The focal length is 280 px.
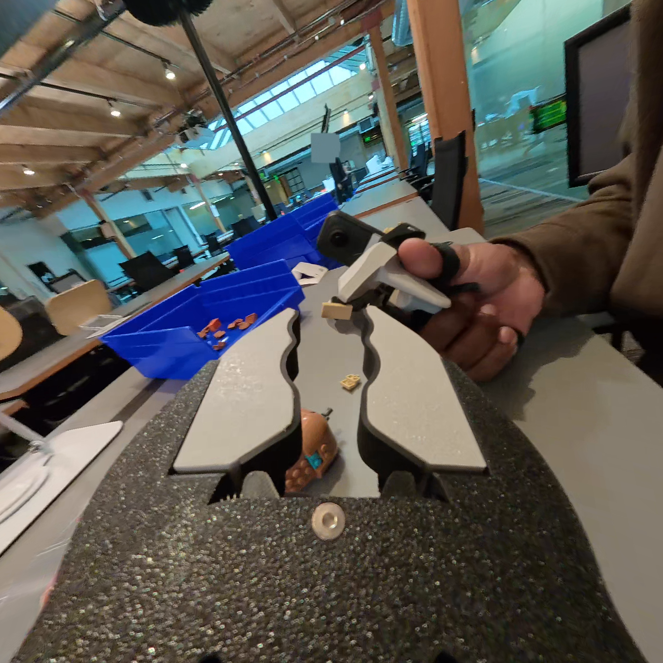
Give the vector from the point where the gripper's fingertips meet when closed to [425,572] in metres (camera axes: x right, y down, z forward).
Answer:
(0.016, 0.047, -0.100)

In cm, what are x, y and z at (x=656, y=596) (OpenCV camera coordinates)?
(13.1, 10.7, 11.2)

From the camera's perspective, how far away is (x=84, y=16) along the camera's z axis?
2.862 meters

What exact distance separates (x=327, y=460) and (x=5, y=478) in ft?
1.613

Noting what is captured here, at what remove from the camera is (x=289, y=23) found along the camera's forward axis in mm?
4003

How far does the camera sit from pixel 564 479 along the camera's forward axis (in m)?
0.157

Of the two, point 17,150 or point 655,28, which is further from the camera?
point 17,150

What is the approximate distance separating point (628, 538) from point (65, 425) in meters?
0.697

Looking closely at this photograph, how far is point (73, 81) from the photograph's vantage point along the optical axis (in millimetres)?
3353

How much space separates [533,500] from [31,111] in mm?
6376

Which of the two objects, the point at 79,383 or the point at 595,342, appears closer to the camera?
the point at 595,342

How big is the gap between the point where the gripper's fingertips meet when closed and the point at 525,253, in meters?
0.200

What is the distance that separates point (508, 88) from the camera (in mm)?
3474

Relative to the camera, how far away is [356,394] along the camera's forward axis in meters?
0.280

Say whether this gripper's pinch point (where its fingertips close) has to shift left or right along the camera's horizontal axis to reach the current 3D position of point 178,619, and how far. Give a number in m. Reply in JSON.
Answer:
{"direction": "left", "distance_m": 0.021}

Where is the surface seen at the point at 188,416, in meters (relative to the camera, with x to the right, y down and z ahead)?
(-0.038, 0.023, 0.074)

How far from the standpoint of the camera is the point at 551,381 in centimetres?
21.2

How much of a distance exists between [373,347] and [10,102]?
518.7 cm

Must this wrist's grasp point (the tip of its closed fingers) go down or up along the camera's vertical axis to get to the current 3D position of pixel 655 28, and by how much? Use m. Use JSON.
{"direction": "up", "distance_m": 0.192}

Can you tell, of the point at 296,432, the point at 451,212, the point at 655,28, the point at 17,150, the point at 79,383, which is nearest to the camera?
the point at 296,432

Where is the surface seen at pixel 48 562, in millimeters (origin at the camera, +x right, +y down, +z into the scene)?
(-218, 178, 214)

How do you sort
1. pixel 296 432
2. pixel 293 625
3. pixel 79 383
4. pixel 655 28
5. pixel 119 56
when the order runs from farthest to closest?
1. pixel 119 56
2. pixel 79 383
3. pixel 655 28
4. pixel 296 432
5. pixel 293 625

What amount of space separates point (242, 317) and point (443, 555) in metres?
0.599

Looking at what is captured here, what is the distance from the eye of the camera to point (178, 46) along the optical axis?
359.1 cm

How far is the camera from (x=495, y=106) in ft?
12.367

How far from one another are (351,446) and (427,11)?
6.037ft

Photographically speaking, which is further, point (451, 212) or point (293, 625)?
point (451, 212)
